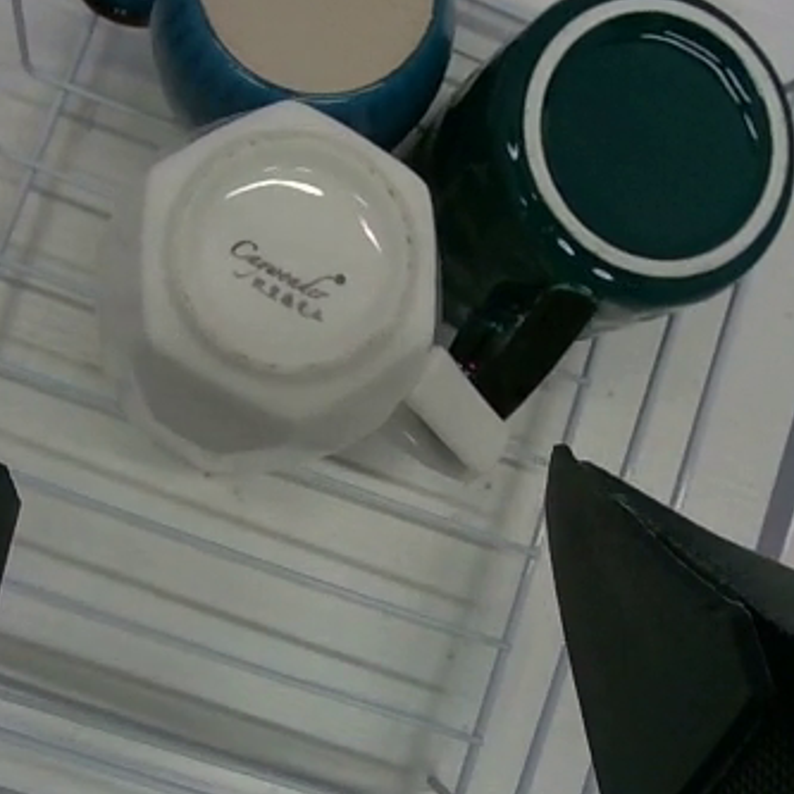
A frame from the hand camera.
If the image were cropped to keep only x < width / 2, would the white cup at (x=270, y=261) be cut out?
no
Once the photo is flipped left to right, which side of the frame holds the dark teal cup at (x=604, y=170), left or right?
left
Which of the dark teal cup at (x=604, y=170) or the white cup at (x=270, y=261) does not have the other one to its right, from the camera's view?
the dark teal cup
